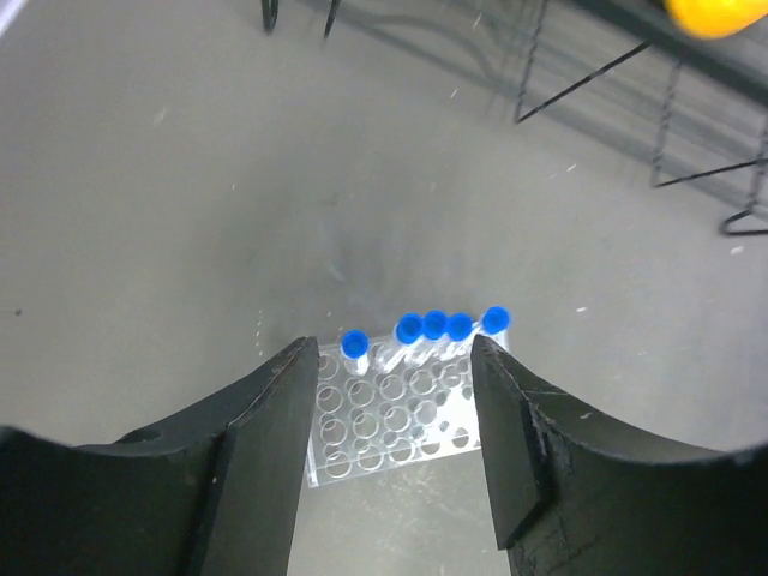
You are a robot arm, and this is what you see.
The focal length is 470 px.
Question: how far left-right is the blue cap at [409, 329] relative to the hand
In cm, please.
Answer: right by 0.8

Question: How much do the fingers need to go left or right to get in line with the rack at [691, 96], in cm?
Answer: right by 24.3

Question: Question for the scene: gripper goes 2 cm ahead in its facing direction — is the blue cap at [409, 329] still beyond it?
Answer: Yes

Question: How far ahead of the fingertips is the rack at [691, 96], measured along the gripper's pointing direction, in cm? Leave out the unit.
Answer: 28.5

